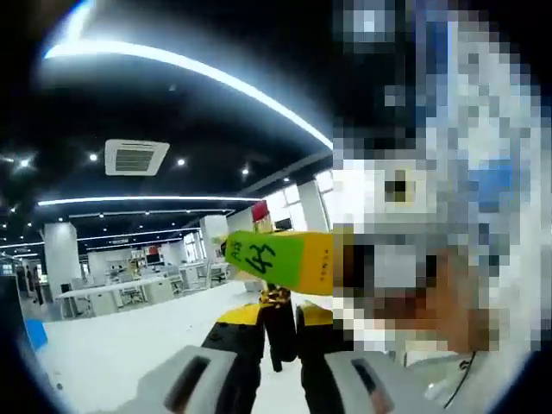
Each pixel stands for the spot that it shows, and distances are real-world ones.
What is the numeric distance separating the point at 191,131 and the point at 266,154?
187.6 centimetres

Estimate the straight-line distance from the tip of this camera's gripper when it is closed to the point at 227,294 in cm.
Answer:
99.5

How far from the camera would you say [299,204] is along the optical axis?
5777 millimetres

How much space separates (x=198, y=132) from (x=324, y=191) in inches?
151.78

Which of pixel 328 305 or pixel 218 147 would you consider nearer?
pixel 328 305

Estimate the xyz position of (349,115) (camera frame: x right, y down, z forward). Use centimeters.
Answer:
(139.2, -203.4, 300.5)

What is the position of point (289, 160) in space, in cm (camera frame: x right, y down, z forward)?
(24.9, -146.1, 453.4)

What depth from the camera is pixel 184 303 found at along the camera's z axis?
88.5 cm

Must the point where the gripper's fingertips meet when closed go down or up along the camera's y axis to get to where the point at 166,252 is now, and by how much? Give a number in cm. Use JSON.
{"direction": "down", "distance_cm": 142.0}

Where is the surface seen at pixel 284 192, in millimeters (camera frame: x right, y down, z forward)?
(153, -842, 6169)

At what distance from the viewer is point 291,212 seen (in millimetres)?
5938

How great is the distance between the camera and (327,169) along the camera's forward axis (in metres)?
5.224

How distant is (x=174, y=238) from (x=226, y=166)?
4.550m

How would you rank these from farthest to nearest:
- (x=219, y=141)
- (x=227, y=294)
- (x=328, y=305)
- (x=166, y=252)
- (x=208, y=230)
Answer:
(x=166, y=252), (x=208, y=230), (x=219, y=141), (x=227, y=294), (x=328, y=305)

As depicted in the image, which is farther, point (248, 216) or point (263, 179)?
point (248, 216)

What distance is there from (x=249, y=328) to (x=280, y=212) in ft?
20.005

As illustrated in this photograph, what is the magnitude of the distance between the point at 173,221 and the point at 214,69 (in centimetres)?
673.9

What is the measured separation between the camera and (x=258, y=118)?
269.4cm

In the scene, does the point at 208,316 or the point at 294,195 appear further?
the point at 294,195

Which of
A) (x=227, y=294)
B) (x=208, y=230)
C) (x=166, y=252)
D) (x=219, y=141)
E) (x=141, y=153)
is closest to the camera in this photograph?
(x=227, y=294)

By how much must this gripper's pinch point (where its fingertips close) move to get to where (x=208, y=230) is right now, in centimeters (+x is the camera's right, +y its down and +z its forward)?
(-205.4, 33.1, 482.8)

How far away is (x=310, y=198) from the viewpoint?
550.5 cm

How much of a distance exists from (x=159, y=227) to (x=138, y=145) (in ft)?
19.115

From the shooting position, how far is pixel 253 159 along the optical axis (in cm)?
400.6

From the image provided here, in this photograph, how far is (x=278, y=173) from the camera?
5067 millimetres

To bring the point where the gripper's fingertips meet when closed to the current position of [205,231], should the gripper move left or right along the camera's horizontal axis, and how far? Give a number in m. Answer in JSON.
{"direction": "left", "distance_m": 2.163}

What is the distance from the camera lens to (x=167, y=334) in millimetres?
457
